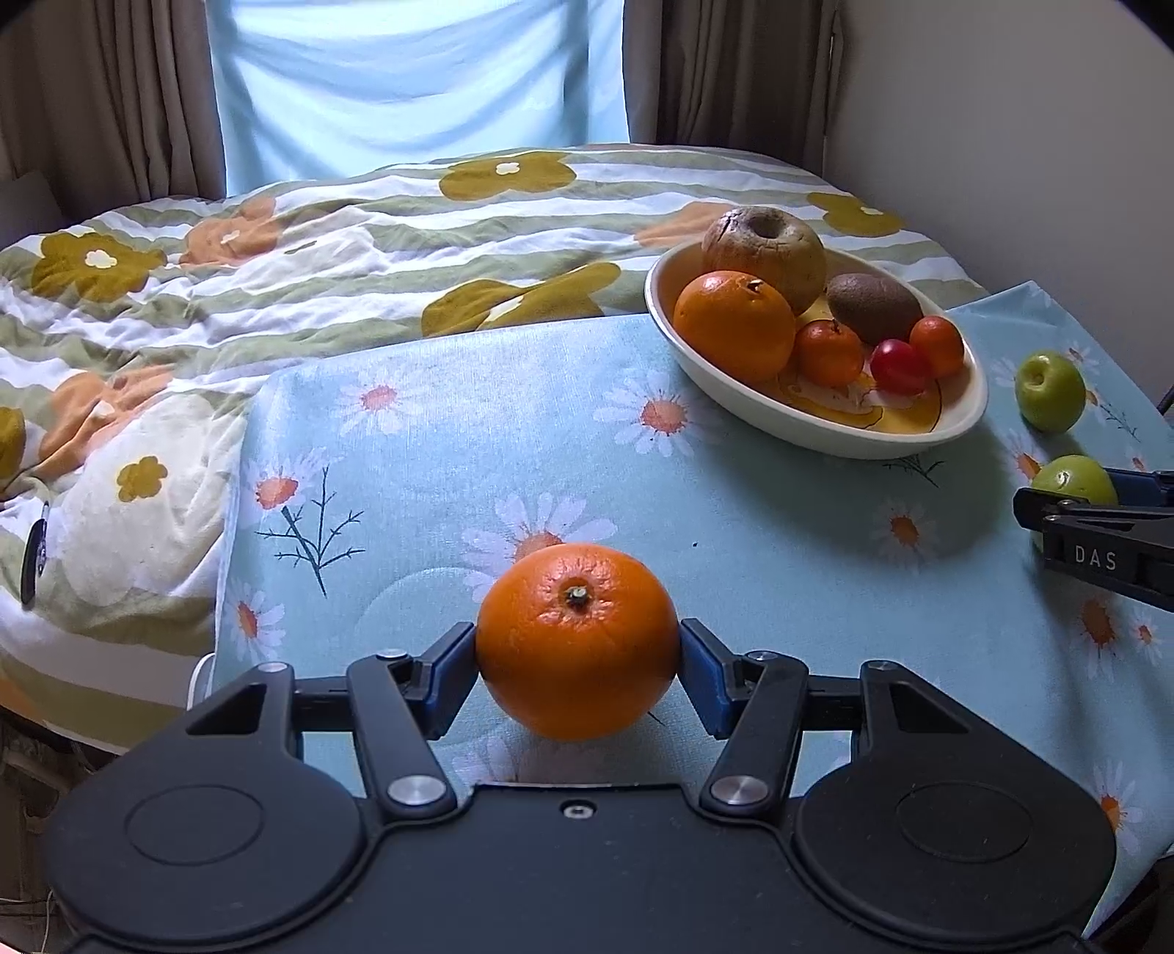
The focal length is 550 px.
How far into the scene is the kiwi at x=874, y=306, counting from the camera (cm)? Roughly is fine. 27 cm
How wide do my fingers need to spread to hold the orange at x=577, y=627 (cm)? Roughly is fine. 5 cm
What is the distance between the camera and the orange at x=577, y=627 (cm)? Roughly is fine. 13 cm
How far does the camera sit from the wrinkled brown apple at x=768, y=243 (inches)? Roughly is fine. 10 in
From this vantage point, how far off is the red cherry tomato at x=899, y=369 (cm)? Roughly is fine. 25 cm
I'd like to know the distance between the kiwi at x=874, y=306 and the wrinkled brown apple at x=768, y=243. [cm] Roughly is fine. 8 cm
